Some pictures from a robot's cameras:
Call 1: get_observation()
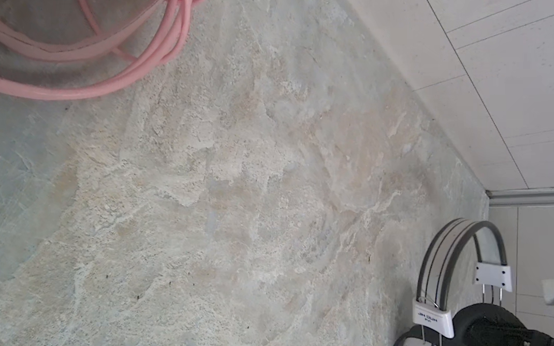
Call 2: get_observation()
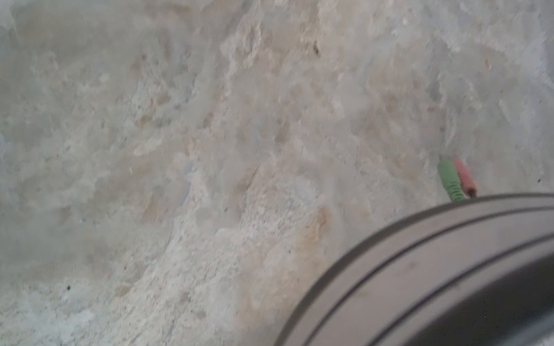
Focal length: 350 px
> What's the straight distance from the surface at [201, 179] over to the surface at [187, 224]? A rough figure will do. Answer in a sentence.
It's about 27mm.
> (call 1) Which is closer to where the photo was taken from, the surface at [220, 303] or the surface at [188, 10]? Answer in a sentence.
The surface at [188, 10] is nearer.
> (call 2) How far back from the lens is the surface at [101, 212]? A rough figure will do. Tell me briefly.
187mm or so.
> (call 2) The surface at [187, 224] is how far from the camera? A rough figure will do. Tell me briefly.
Somewhere near 204mm.
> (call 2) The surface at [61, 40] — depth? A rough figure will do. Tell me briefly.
Roughly 195mm.
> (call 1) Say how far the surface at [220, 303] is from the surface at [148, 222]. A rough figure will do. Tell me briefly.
Around 91mm.
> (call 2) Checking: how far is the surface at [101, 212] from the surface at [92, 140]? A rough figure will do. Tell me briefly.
approx 38mm
